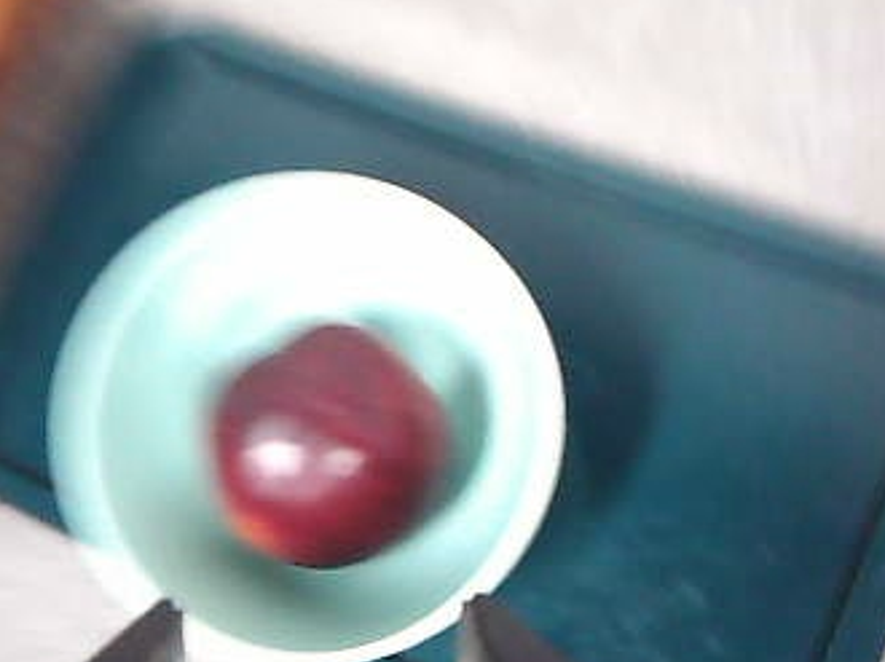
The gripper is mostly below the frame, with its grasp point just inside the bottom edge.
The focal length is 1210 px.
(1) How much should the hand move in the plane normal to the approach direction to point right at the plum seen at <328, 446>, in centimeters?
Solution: right by 0.2 and down by 5.3
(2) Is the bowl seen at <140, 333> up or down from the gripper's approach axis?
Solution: down
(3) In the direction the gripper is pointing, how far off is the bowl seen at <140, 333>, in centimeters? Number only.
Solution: 19.3
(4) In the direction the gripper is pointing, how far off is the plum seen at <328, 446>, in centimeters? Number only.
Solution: 15.3
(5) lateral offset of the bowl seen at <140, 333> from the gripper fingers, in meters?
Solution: left by 0.047
